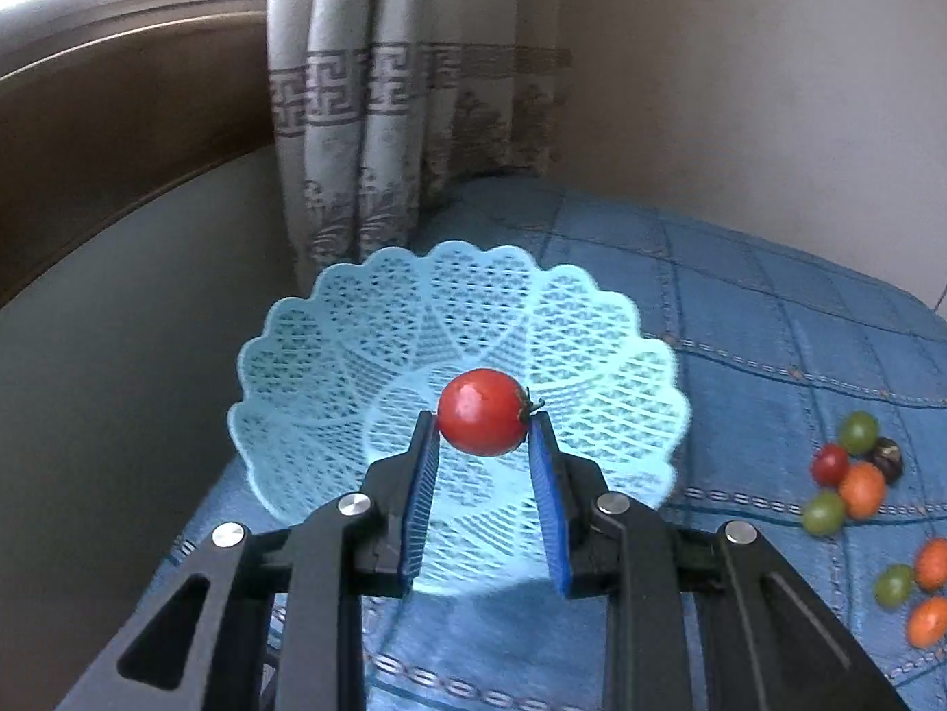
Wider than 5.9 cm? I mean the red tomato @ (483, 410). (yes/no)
No

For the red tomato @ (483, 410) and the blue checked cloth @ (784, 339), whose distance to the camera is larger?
That's the blue checked cloth.

